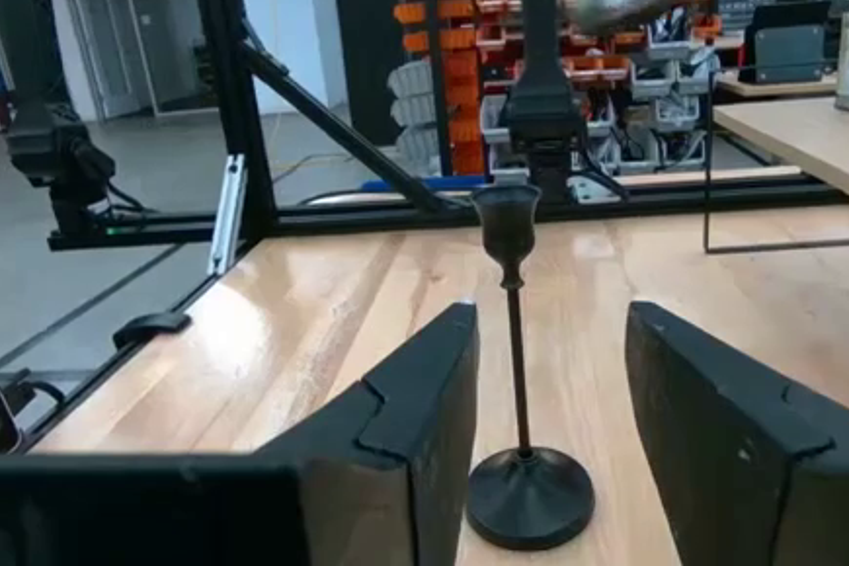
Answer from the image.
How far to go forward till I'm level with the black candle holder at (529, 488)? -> The black candle holder at (529, 488): 156 mm.
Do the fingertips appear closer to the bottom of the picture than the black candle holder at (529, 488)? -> No.
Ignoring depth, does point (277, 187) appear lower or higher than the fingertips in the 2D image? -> In the 2D image, point (277, 187) appears higher than the fingertips.
